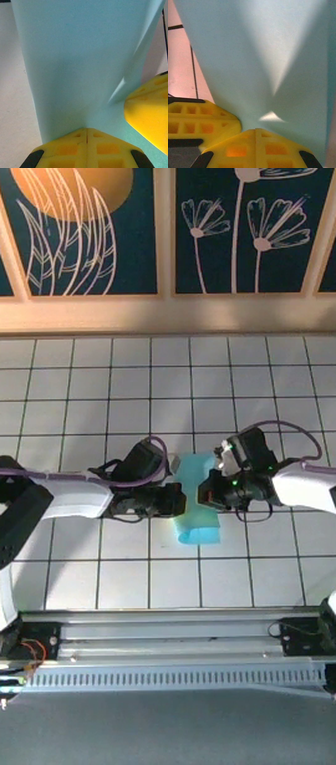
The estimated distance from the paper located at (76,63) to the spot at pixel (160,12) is 11.6 centimetres.
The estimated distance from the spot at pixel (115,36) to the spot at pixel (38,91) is 6.8 centimetres.
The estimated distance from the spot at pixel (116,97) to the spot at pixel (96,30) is 5.2 centimetres.
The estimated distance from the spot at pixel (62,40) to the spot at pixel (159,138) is 7.6 centimetres.
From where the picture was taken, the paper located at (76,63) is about 8.5 centimetres away.
